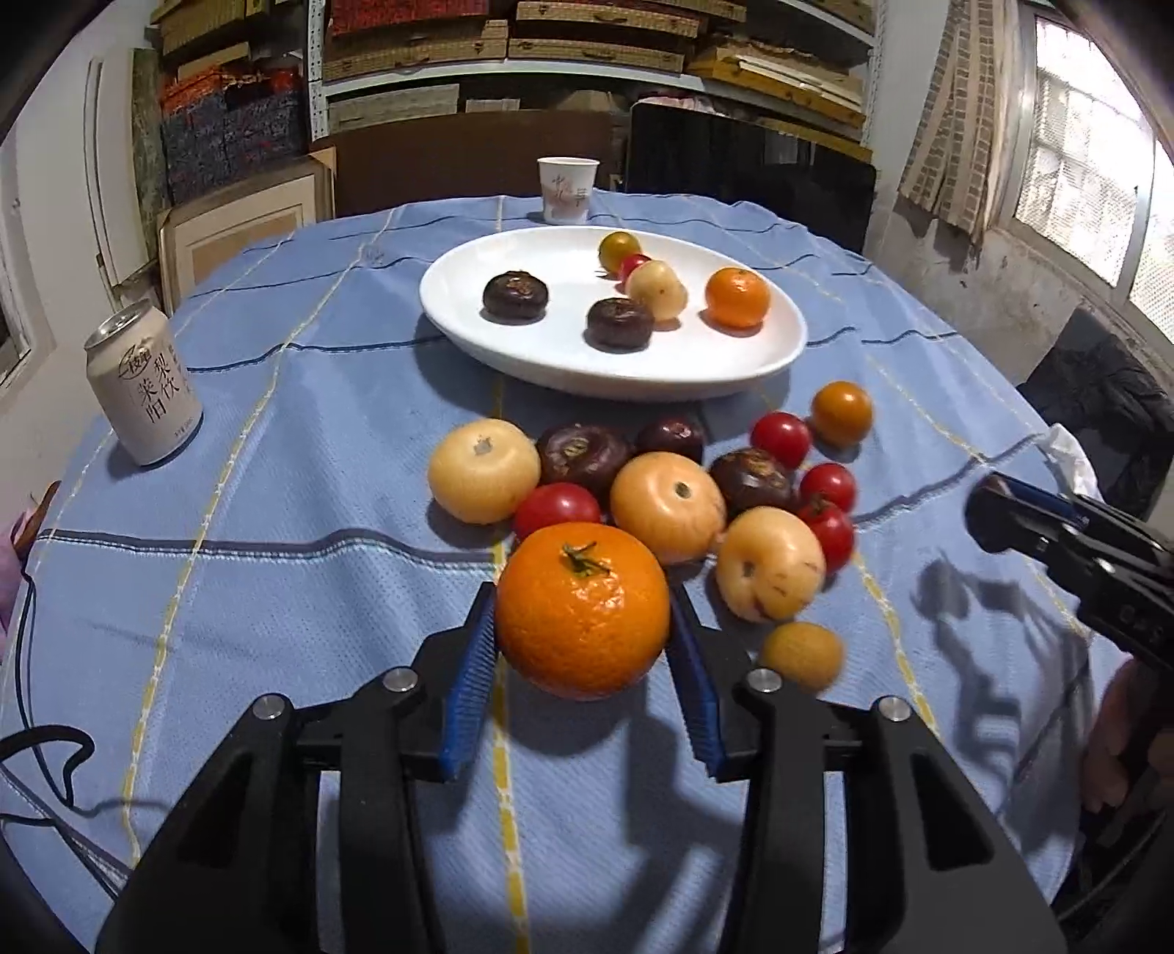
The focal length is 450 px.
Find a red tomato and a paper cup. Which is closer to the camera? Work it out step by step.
Red tomato: pixel (552, 505), depth ≈ 15.8 cm
Paper cup: pixel (564, 177), depth ≈ 43.2 cm
Depths: 15.8 < 43.2
Closer: red tomato
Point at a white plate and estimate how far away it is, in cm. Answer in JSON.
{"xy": [690, 362], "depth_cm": 25.9}
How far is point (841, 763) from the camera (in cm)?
6.1
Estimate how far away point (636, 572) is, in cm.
10.3
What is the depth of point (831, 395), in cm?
21.5
